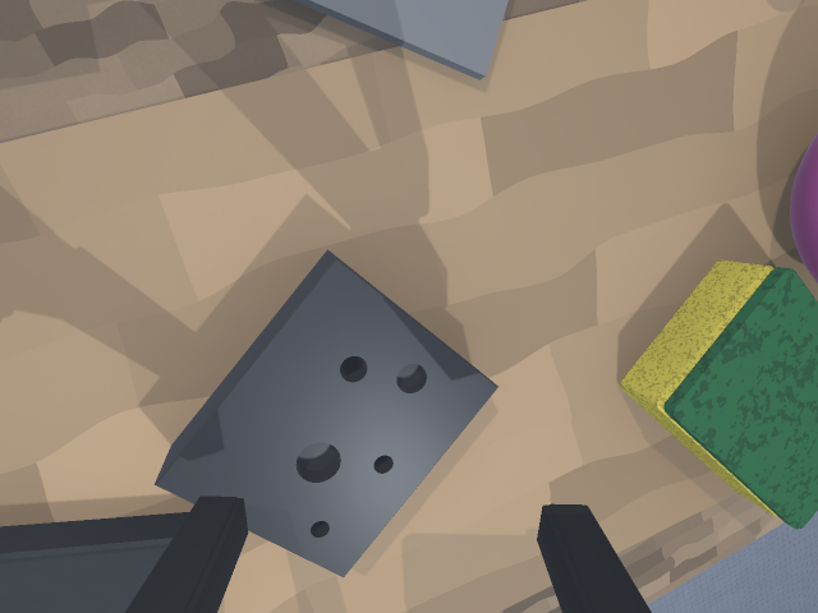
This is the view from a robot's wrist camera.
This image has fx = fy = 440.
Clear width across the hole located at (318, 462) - 0.013 meters
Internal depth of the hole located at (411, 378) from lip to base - 0.005 meters
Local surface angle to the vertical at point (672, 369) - 1 degree
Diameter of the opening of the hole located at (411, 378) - 0.009 meters
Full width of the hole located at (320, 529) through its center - 0.006 meters
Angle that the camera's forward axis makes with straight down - 21 degrees
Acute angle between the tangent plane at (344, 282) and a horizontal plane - 0 degrees
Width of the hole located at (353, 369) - 0.008 meters
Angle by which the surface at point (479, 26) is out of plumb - 90 degrees
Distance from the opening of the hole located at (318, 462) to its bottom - 0.006 meters
